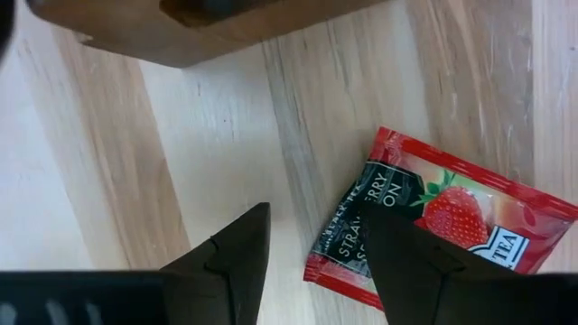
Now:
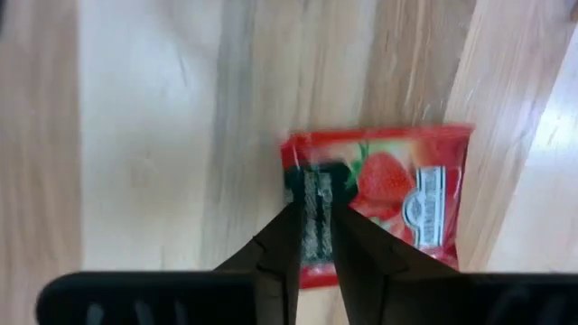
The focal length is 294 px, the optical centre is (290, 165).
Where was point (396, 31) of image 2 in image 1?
[448, 71]
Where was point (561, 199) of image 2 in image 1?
out of view
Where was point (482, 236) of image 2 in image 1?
out of view
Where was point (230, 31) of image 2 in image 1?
[286, 131]
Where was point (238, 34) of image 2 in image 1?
[294, 131]
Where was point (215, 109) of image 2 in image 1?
[293, 201]
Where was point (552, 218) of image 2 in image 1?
out of view
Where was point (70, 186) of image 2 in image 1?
hidden
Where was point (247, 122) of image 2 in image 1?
[325, 204]
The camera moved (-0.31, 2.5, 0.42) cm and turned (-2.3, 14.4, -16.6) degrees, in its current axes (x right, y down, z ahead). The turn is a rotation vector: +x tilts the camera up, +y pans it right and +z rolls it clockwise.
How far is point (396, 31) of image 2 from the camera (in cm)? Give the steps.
Same point in image 1: (448, 71)
Lens distortion: small
With the camera's turn undone = (448, 71) rotated by (2.3, -14.4, 16.6) degrees = (384, 103)
Parallax in y = 103 - 31 = 72 px
Pixels from centre = 103 - 165 = -62 px
Depth = (focal length × move down - pixels from centre × move ahead) / parallax = (294 × 2.5 - (-62) × 0.42) / 72 = (735 - (-26.04)) / 72 = 761.04 / 72 = 10.6 cm
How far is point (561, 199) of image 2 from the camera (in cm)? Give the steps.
Same point in image 1: out of view, so can't triangulate
Depth ≈ 13.1 cm
